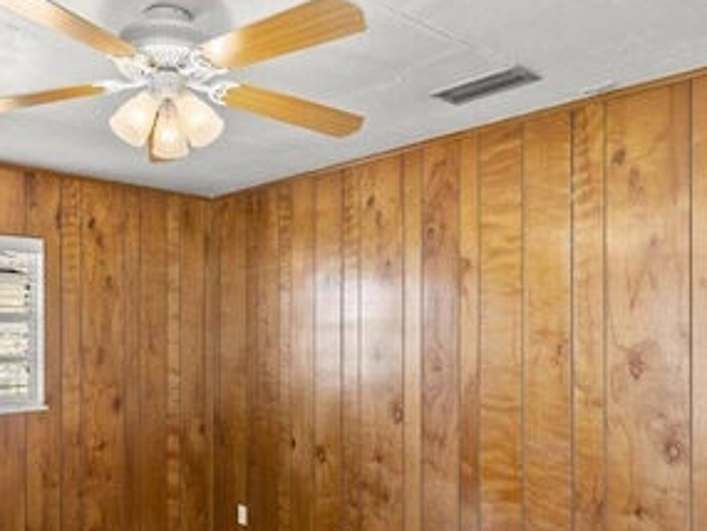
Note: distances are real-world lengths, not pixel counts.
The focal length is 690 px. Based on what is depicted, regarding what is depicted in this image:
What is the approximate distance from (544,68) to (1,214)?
107 inches

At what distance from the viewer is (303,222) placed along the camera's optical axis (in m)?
4.00

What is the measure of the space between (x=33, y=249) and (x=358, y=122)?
92.1 inches

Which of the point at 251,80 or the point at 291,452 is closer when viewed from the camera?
the point at 251,80

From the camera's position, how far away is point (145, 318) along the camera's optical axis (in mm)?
4150

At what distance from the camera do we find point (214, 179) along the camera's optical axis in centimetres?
409

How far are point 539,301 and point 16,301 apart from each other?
8.75 feet

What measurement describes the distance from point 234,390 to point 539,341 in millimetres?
2076

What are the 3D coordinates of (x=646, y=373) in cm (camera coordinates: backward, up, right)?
(-271, -41, 105)

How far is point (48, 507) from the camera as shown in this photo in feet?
11.8

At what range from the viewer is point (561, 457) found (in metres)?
2.89

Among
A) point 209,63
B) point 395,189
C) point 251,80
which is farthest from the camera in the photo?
point 395,189

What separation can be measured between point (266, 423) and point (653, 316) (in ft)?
7.46

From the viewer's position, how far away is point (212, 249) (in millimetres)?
4536

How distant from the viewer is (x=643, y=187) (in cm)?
276

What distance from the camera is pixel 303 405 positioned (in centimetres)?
392

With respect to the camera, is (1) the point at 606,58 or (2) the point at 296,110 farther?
(1) the point at 606,58

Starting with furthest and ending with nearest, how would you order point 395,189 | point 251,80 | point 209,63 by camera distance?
point 395,189, point 251,80, point 209,63

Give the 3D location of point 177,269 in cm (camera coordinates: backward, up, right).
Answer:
(-435, -3, -116)

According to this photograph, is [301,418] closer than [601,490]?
No

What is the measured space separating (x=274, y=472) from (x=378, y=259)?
1476mm

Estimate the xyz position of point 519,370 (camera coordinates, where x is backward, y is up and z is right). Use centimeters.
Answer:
(-304, -46, 68)

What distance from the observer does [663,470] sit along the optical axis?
8.64 feet
